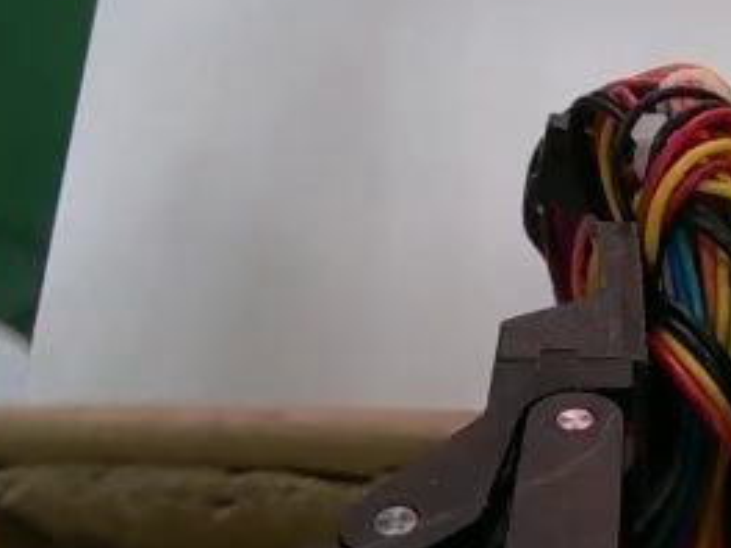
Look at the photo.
The distance from the camera to the spot at (616, 56) comes out to 55.3 centimetres.
distance from the spot at (616, 56) to the spot at (173, 291) is roughly 22.4 centimetres
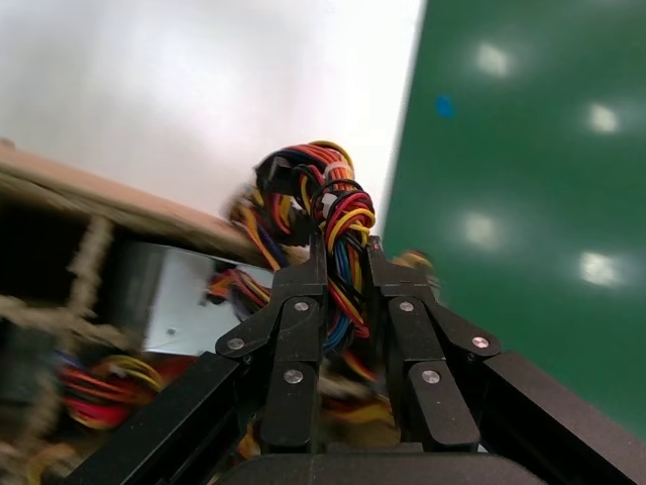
The distance from the camera to the spot at (383, 162) comes out to 71.2 centimetres.
distance from the spot at (35, 97) to the spot at (162, 164) is roughly 16.0 centimetres
